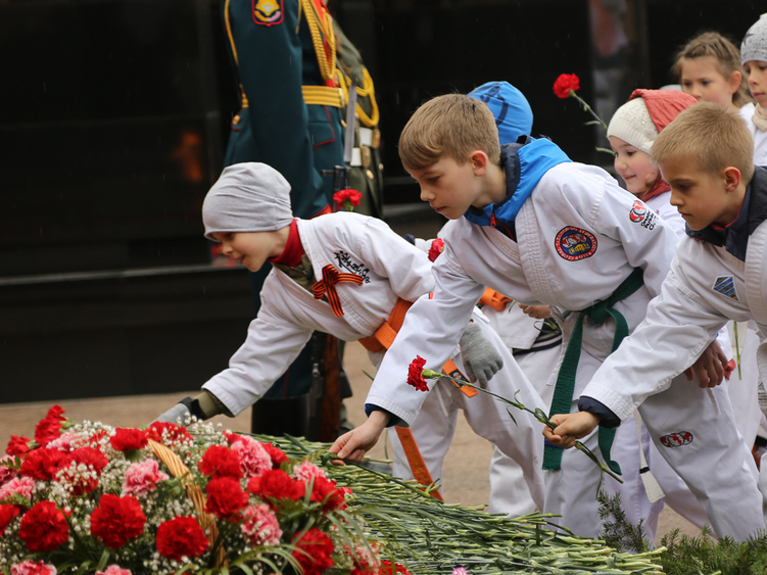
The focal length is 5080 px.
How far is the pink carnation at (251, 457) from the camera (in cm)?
854.7
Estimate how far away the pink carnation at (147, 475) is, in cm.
845.9
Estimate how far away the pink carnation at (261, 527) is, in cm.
843.4
